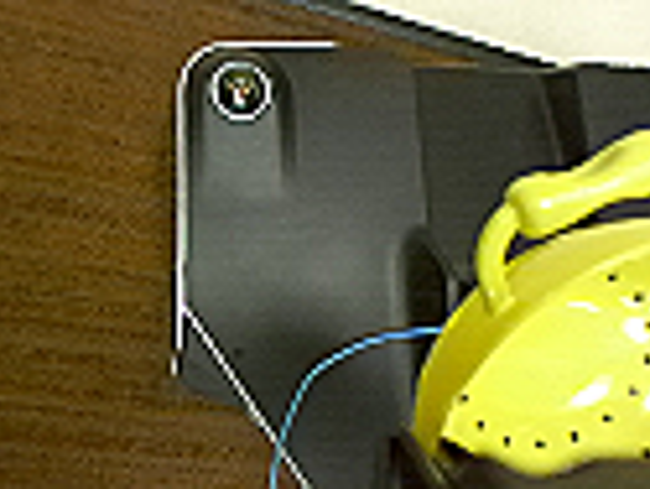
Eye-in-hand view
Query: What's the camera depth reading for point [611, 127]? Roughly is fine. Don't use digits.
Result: Fifty-two centimetres
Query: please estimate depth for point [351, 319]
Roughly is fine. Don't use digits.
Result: Forty-three centimetres
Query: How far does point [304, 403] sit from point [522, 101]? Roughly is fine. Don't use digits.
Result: Forty-two centimetres
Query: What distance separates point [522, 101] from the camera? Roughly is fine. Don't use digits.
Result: Fifty-five centimetres
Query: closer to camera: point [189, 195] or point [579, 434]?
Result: Point [579, 434]
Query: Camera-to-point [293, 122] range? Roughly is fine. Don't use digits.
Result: Forty-five centimetres
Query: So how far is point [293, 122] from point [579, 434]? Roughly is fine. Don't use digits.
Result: Thirty-seven centimetres
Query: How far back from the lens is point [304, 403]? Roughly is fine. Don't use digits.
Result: Forty-one centimetres
